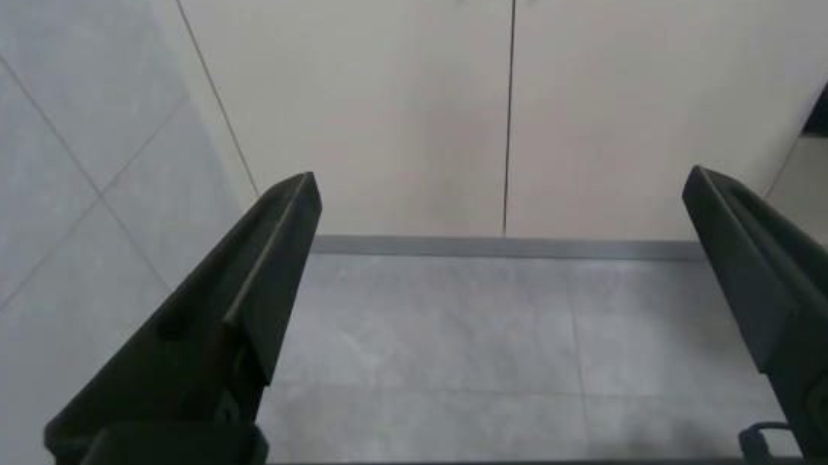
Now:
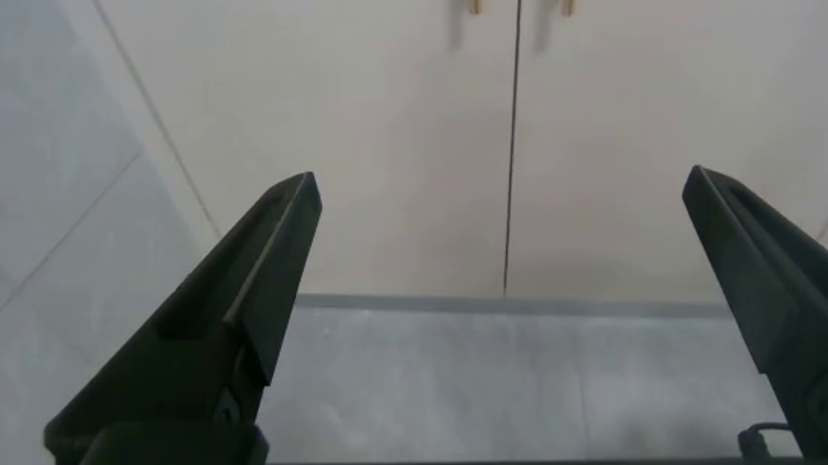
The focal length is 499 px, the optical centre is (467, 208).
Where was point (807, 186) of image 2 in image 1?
[765, 122]
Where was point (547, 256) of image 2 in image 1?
[541, 194]
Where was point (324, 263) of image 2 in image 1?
[343, 203]
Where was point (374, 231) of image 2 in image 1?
[388, 171]
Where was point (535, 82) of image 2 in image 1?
[529, 27]
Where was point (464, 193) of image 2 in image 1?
[468, 133]
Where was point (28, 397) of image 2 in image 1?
[106, 287]
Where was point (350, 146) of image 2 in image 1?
[369, 88]
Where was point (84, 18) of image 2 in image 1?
out of view
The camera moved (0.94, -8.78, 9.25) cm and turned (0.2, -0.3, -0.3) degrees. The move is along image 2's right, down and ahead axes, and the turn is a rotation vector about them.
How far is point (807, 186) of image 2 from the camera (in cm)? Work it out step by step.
Same point in image 1: (765, 122)
Lens distortion: small
With the camera's turn undone = (765, 122) rotated by (-0.2, 0.3, 0.3) degrees = (769, 125)
Disparity in y = 125 - 186 = -61 px
Pixels from centre = 125 - 208 = -83 px
Depth = (focal length * move down - pixels from centre * move ahead) / disparity = (499 * (-8.78) - (-83) * 9.25) / (-61) = (-4381.22 - (-767.75)) / (-61) = -3613.47 / (-61) = 59.2 cm
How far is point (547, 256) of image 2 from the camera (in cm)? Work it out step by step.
Same point in image 1: (541, 194)
Lens distortion: small
With the camera's turn undone = (541, 194) rotated by (-0.2, 0.3, 0.3) degrees = (544, 196)
Disparity in y = 196 - 256 = -60 px
Pixels from centre = 196 - 208 = -12 px
Depth = (focal length * move down - pixels from centre * move ahead) / disparity = (499 * (-8.78) - (-12) * 9.25) / (-60) = (-4381.22 - (-111)) / (-60) = -4270.22 / (-60) = 71.2 cm
